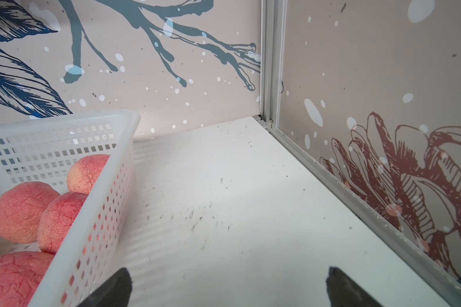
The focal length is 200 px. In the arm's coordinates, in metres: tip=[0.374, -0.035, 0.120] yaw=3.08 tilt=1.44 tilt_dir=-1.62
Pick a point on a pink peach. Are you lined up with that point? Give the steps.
Pink peach: at (84, 172)
Where the gripper would land if lowered straight down: below the image
Offset right in the image: about -0.185 m
Offset up in the image: about 0.149 m
Image right, in the arm's axes = (cos(yaw), sin(yaw)) = (cos(3.08), sin(3.08)) = (-0.998, 0.062)
Image up, in the arm's axes = (-sin(yaw), cos(yaw)) = (-0.062, -0.998)
Move = offset right * image right + offset up * image up = -0.185 * (-0.998, 0.062) + 0.149 * (-0.062, -0.998) = (0.175, -0.160) m
New position = tip + move = (0.374, -0.035) + (0.175, -0.160) = (0.549, -0.195) m
Length of the move = sqrt(0.175^2 + (-0.160)^2) = 0.237 m
Lined up (within 0.02 m)? 0.237 >= 0.02, so no
